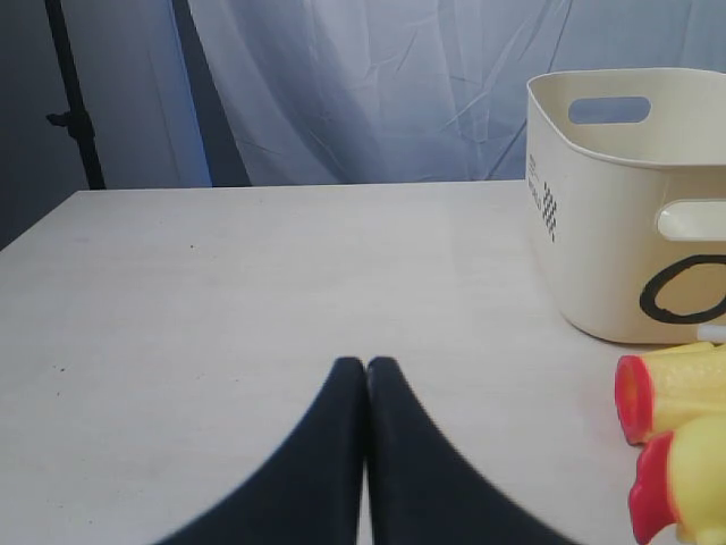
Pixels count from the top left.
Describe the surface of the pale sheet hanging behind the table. It is smooth-looking but creased, with wrinkles running across it.
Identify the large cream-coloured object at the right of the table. It is a plastic basket or bin with cut-out handles.
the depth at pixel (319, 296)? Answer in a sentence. Pixel (319, 296) has a depth from the camera of 50.2 centimetres.
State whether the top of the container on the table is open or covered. The top of the container is open.
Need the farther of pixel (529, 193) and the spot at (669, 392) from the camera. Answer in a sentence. Of pixel (529, 193) and the spot at (669, 392), the camera is farther from pixel (529, 193).
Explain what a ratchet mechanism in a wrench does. It lets the wrench turn a fastener in one direction while swinging back freely in the other.
